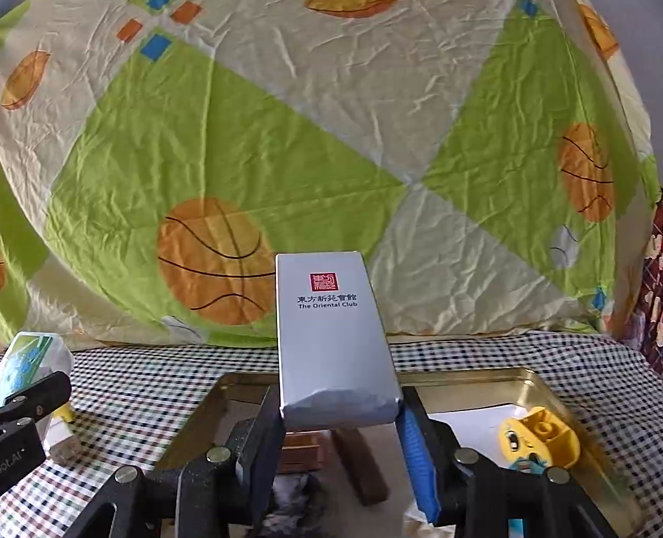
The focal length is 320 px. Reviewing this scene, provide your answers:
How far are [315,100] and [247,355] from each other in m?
0.33

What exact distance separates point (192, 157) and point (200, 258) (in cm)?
12.3

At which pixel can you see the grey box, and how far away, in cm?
[334,339], 11.2 cm

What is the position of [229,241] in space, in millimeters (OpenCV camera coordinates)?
(-119, -34, 360)

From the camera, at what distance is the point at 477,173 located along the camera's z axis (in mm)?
362

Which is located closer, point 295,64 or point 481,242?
point 295,64

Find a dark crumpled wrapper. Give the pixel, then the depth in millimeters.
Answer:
(292, 520), 126 millimeters

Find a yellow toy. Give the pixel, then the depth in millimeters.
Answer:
(541, 435), 159 millimeters

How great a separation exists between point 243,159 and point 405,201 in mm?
194

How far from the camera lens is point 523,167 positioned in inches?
14.25

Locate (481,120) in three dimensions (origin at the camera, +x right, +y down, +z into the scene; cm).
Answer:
(18.9, -19.9, 34.9)

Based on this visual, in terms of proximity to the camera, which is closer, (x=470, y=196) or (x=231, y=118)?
(x=231, y=118)

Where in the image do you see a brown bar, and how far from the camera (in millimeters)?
[362,463], 180 millimeters

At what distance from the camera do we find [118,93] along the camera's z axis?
30.9cm

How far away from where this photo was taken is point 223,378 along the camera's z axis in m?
0.26

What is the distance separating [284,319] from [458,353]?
1.054ft

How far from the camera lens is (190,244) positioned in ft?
1.17

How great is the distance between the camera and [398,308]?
1.285 feet

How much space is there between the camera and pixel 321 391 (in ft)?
0.31

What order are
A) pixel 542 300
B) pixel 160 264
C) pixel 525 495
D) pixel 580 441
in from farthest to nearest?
pixel 542 300 → pixel 160 264 → pixel 580 441 → pixel 525 495

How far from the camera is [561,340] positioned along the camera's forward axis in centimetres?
36.3
